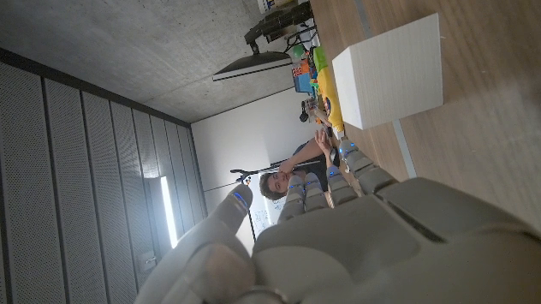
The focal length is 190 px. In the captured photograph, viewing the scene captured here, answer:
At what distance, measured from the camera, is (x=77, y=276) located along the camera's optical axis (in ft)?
3.596

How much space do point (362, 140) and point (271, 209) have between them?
1.783 metres

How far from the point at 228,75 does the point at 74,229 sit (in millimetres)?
1281

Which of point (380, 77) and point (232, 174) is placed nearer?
point (380, 77)

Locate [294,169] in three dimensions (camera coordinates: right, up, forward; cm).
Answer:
(17.3, -11.8, 139.1)

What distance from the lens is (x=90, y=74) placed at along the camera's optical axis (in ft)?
4.466

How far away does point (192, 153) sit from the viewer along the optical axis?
99.10 inches

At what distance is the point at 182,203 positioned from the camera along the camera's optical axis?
6.977ft

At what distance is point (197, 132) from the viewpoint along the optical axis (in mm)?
2637

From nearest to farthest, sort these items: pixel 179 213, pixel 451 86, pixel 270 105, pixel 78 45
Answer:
pixel 451 86 < pixel 78 45 < pixel 179 213 < pixel 270 105

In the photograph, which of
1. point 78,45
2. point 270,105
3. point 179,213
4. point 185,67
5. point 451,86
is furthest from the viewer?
point 270,105

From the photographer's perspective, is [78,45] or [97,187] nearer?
[78,45]

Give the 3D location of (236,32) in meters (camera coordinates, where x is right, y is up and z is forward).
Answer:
(-0.239, 0.770, 1.379)

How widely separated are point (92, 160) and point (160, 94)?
76.6cm

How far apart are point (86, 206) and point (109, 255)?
0.345m

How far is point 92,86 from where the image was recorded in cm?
146.0

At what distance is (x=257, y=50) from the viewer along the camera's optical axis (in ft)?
3.645

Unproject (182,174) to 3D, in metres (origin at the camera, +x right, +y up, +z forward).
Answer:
(-1.042, -0.247, 2.248)

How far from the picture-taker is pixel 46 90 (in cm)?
119.5

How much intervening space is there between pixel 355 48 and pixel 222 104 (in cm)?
234.4

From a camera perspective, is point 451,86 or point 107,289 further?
point 107,289

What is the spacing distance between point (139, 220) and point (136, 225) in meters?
0.052

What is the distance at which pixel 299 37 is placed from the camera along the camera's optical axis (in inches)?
38.92
